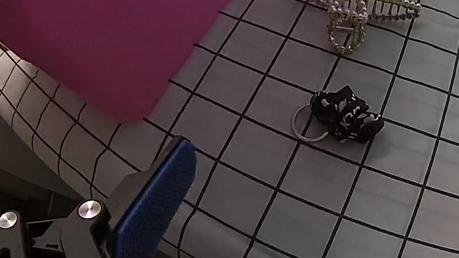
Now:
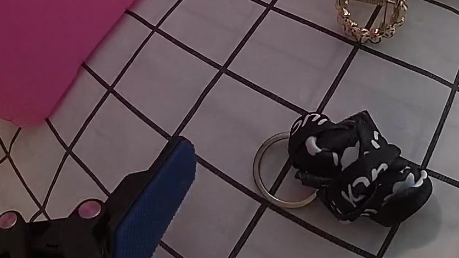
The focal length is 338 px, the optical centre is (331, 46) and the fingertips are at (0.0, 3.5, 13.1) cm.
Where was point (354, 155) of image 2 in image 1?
[344, 104]
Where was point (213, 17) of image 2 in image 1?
[253, 44]
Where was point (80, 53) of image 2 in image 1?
[166, 73]
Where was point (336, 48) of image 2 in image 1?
[328, 58]
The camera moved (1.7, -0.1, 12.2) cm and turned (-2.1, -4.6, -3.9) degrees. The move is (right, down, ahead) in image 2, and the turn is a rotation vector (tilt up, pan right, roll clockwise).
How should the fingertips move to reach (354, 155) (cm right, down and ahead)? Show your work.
Match in image 1: (344, 104)
Lens distortion: small
Corrected for the turn = (344, 104) rotated by (2.1, 4.6, 3.9) degrees = (368, 93)
Parallax in y = 93 - 155 = -62 px
Pixels from centre = 93 - 46 = 47 px
Depth = (focal length * move down - pixels from centre * move ahead) / parallax = (338 * (-0.1) - 47 * 12.2) / (-62) = (-33.8 - 573.4) / (-62) = -607.2 / (-62) = 9.8 cm
Right of the camera = (x - centre x) * depth / focal length = (354 - 331) * 9.8 / 338 = 0.7 cm
Down from the camera = (y - centre y) * depth / focal length = (155 - 46) * 9.8 / 338 = 3.2 cm
From the fingertips = (right, down, depth) - fingertips = (0.7, 3.2, 9.8) - (0.0, 3.5, 13.1) = (0.7, -0.3, -3.3) cm
Would closing now pinch that exact spot? maybe
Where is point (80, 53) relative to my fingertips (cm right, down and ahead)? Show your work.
Match in image 1: (166, 73)
Lens distortion: too large to triangulate
Estimated depth ~ 13.6 cm
Right of the camera ~ -12.7 cm
Down from the camera ~ 0.4 cm
From the fingertips = (right, down, depth) - fingertips = (-12.7, 0.4, 13.6) - (0.0, 3.5, 13.1) = (-12.7, -3.1, 0.5) cm
Would closing now pinch that exact spot? no
